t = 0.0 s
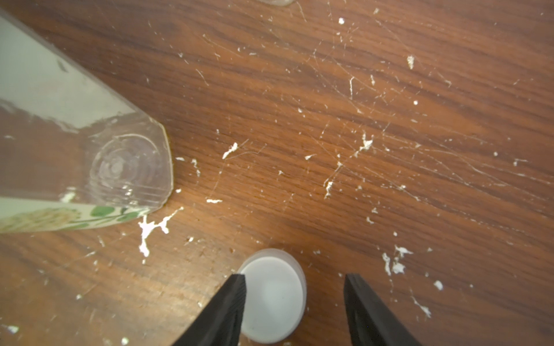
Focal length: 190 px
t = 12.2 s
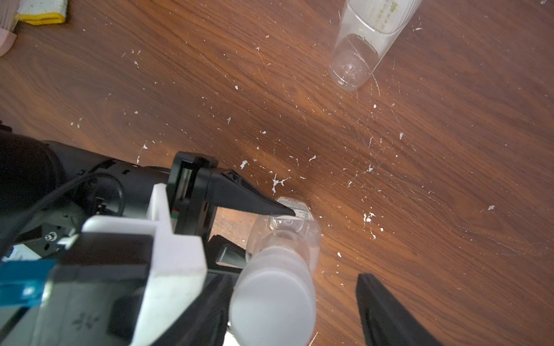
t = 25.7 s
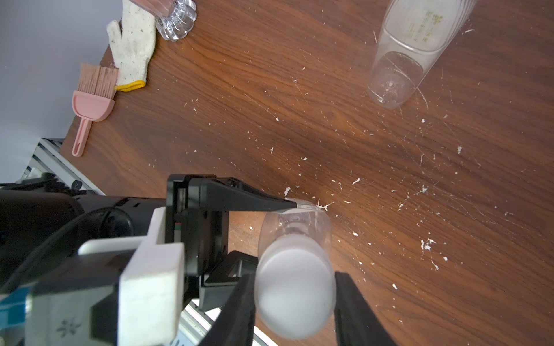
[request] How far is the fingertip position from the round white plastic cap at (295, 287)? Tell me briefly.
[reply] approx 1.3 cm
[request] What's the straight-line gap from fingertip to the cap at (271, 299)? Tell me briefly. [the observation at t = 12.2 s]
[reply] 1.4 cm away.
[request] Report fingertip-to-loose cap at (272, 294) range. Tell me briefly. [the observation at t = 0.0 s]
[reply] I'd put it at 0.9 cm.
